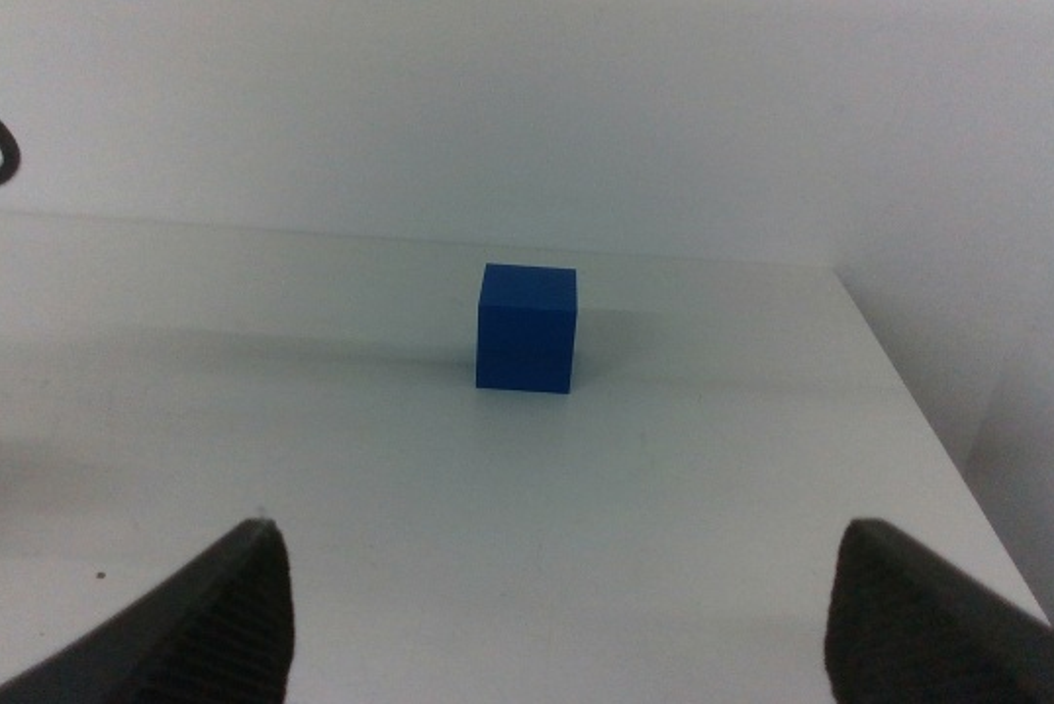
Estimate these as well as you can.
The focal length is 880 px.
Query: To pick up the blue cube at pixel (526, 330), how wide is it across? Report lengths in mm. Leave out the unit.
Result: 50
